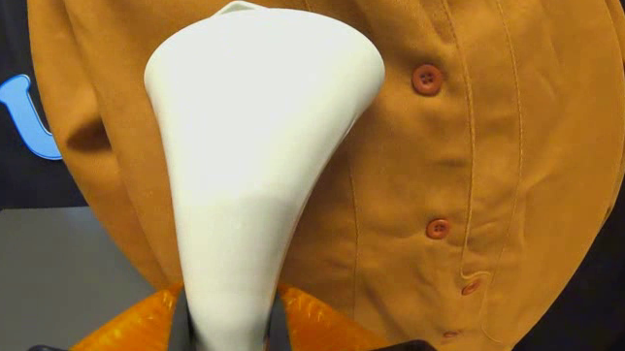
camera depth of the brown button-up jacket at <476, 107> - 5.6 inches.
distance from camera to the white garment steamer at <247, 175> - 4.3 inches.
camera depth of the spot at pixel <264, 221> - 4.4 inches.
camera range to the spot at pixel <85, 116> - 5.7 inches.
